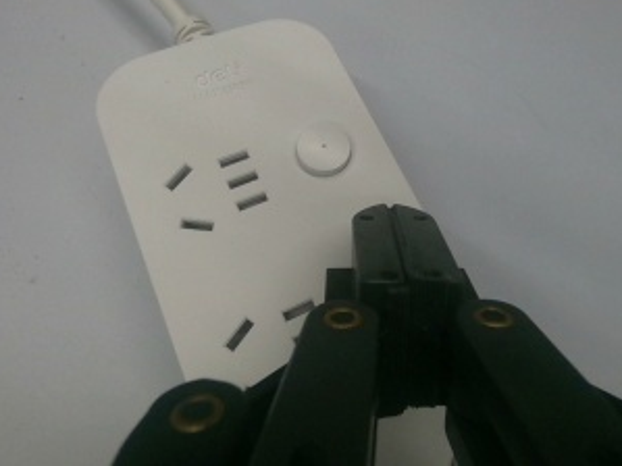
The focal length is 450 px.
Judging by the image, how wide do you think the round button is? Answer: 1.4 centimeters.
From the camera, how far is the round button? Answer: 11.4 centimeters.
